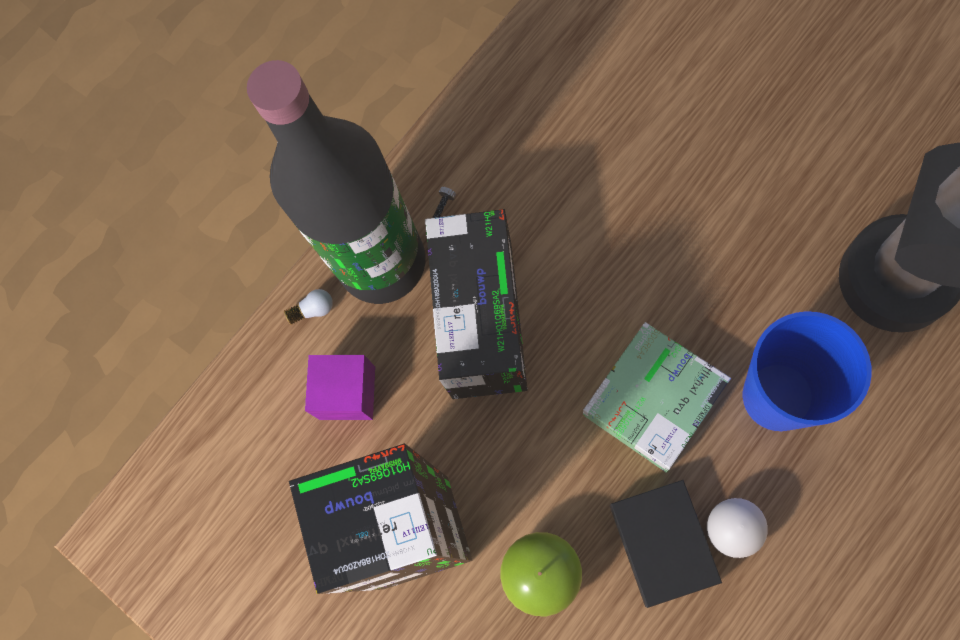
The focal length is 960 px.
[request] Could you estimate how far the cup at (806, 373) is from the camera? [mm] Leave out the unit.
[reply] 741
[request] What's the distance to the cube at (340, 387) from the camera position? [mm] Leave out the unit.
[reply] 741
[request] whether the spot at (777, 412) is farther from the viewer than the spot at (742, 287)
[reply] No.
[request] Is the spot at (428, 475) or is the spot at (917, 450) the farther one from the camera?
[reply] spot at (917, 450)
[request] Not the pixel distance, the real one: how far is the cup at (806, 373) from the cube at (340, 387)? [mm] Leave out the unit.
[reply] 358
